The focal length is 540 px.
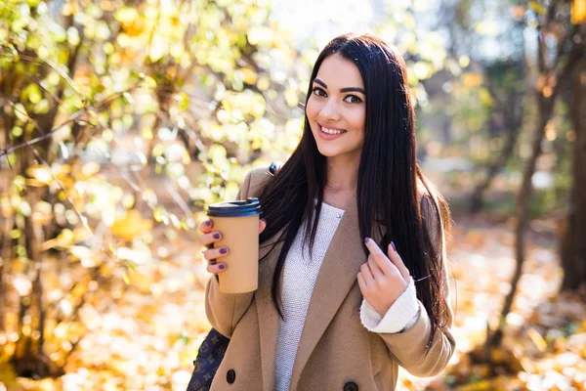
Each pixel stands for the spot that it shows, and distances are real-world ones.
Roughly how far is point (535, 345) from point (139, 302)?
10.3 feet

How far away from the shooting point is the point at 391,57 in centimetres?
169

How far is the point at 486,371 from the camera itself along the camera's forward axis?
3.58 metres

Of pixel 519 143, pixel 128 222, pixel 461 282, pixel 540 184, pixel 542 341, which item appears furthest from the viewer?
pixel 540 184

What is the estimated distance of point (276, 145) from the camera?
2732 mm

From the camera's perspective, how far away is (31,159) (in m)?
2.89

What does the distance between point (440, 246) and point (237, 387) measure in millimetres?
764

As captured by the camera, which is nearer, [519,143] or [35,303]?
[35,303]

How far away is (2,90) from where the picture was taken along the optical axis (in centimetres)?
266

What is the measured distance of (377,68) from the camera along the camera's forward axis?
1658 millimetres

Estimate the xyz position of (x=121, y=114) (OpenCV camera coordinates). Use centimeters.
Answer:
(-97, -46, 309)

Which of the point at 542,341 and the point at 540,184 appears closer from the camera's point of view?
the point at 542,341

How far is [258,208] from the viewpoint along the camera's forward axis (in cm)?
147

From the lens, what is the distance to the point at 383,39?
1727mm

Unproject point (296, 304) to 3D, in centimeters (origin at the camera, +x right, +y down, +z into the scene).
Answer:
(1, 34, 167)

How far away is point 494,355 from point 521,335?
2.40 ft

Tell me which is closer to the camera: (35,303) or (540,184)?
(35,303)

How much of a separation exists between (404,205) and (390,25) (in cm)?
160

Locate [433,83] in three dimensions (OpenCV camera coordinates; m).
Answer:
(3.48, -2.78, 13.49)

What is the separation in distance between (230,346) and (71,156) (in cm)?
174

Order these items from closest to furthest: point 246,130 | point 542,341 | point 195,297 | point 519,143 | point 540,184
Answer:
point 246,130, point 542,341, point 195,297, point 519,143, point 540,184

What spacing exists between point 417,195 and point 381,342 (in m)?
0.47

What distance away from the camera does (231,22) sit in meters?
3.06
